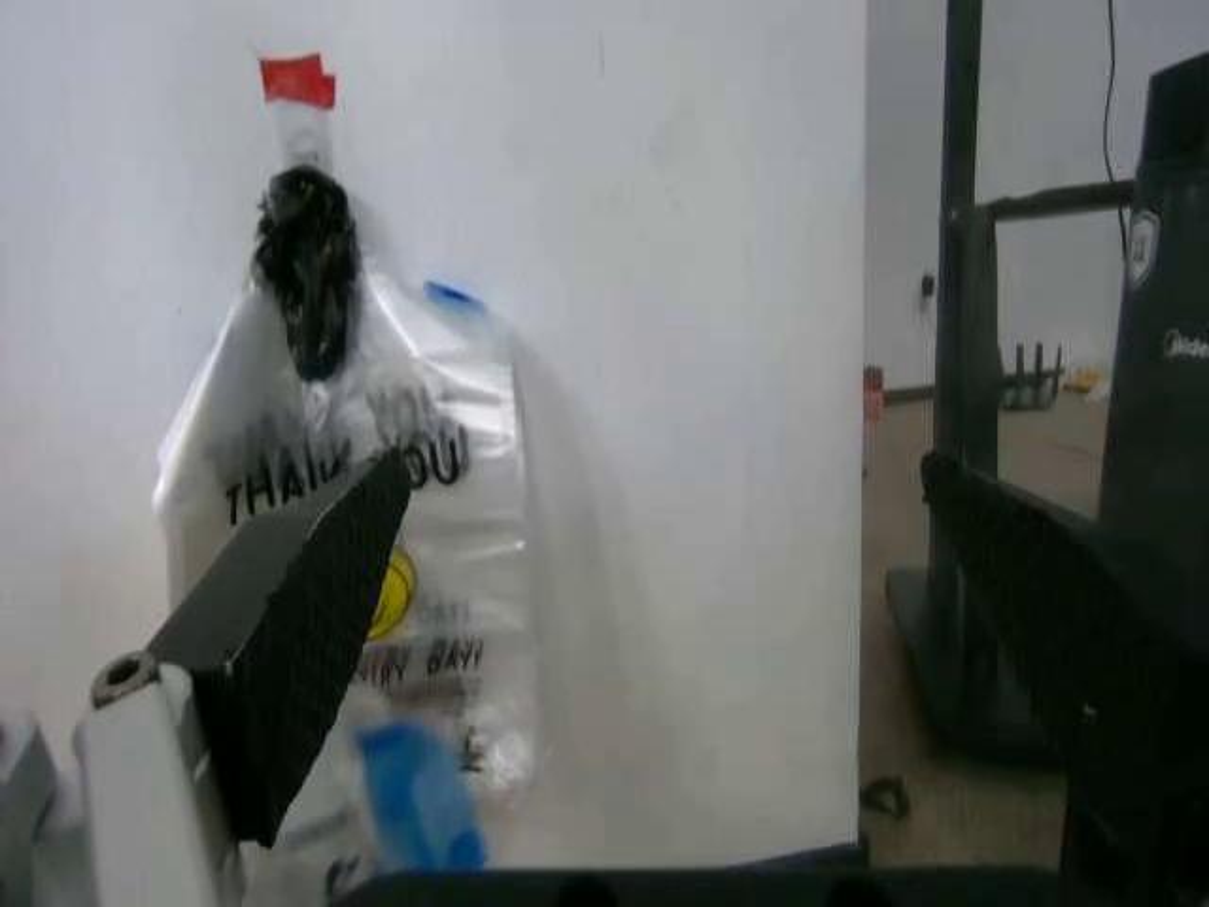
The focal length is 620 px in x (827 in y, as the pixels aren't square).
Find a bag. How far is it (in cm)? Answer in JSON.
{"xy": [333, 367], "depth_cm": 52.1}
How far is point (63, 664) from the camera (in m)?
0.566
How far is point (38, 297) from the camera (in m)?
0.519
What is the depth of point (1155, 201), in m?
0.464
